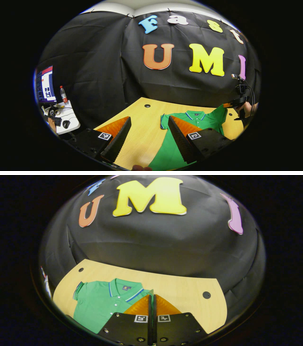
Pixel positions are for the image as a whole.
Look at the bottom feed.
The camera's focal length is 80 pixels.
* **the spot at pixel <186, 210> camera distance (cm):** 21
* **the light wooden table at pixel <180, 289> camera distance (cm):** 32
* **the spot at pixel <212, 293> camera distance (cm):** 28
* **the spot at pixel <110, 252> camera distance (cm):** 42
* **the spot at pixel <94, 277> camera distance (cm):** 35
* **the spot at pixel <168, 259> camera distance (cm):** 37
